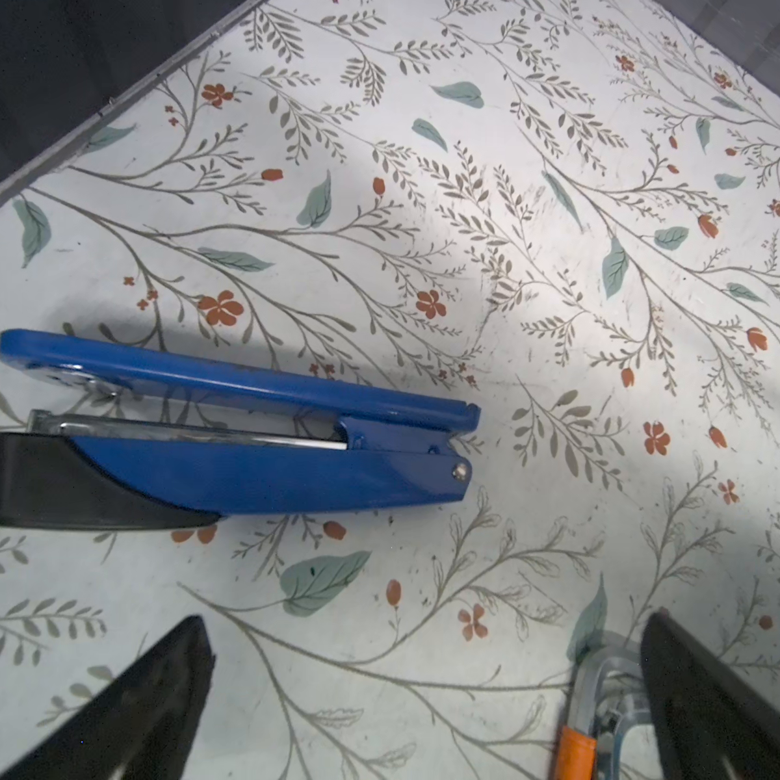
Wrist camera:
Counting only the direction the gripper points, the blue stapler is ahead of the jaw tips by 1.7 inches.
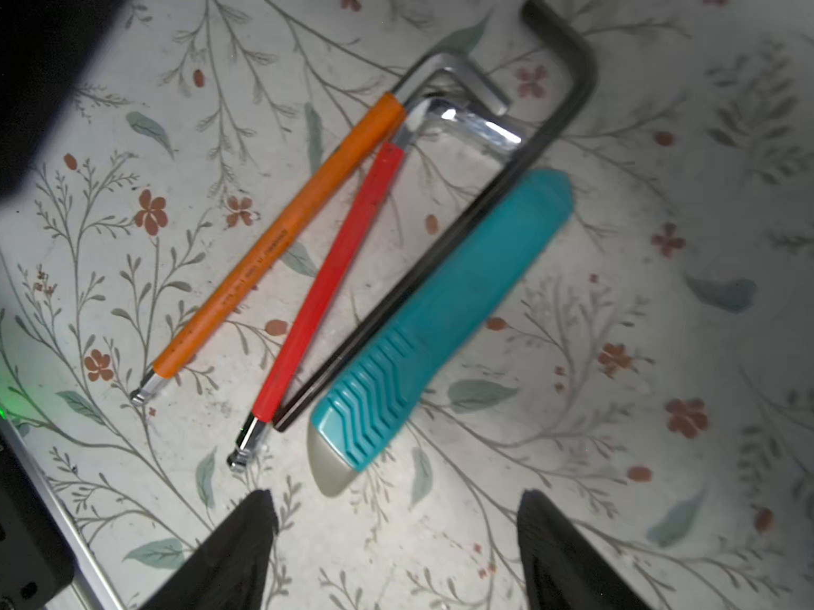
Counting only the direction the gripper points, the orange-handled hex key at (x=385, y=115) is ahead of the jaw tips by 4.2 inches.
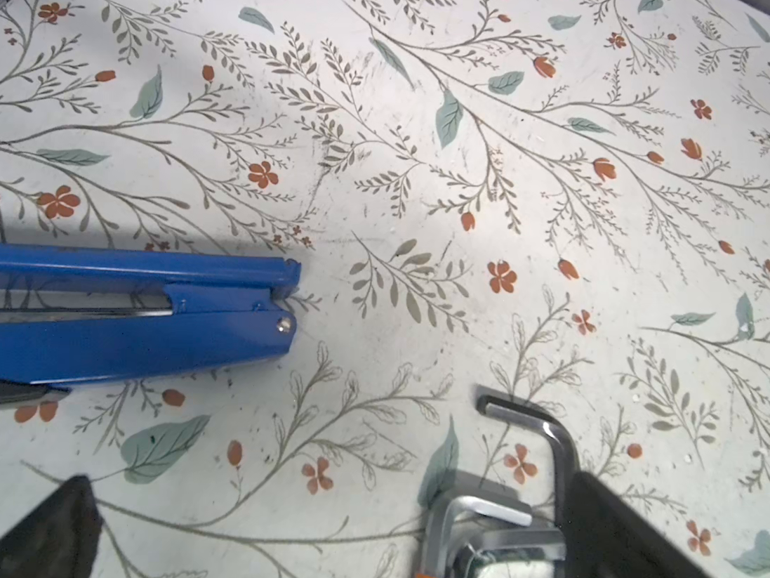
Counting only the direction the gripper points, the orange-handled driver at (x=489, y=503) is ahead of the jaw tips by 2.3 inches.
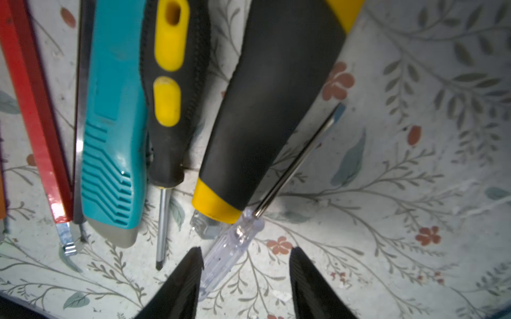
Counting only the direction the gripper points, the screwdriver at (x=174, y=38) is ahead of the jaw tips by 0.5 inches.
